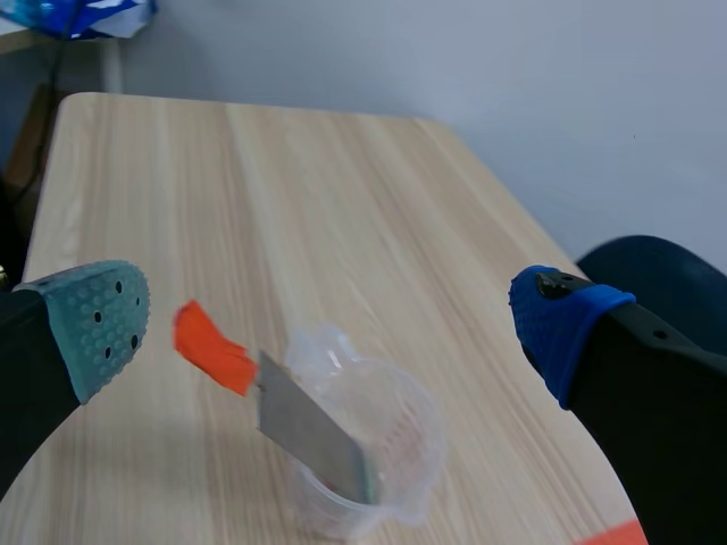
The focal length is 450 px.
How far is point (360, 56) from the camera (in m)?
0.765
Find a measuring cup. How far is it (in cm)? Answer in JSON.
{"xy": [375, 400], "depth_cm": 29.4}
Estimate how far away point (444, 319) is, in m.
0.443
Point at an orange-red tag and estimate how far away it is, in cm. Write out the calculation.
Position in the image: (200, 341)
Opposite edges: (176, 316), (248, 385)
Apparent span = √((248 - 176)² + (385 - 316)²) = 100 px
Physical span ≈ 4.1 cm
Distance = focal length × physical span / apparent span = 450 × 4.1 / 100 = 18.4 cm
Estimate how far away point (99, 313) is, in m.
0.092
